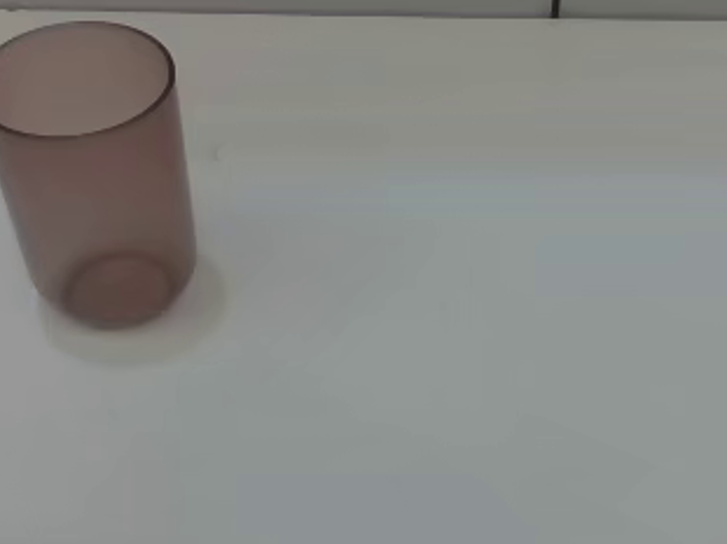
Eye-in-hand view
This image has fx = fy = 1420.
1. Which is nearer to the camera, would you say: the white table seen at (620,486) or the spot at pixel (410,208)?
Looking at the white table seen at (620,486) and the spot at pixel (410,208), the camera sits closer to the white table seen at (620,486).
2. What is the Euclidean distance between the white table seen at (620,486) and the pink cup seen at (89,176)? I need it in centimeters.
Taking depth into account, the white table seen at (620,486) and the pink cup seen at (89,176) are 20.9 centimeters apart.
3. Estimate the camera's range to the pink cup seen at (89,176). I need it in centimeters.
Along the camera's viewing axis, the pink cup seen at (89,176) is 49.0 centimeters out.
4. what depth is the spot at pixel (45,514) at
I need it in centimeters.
From where the picture was taken, the spot at pixel (45,514) is about 48.1 centimeters away.
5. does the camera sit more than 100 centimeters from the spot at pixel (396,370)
No.
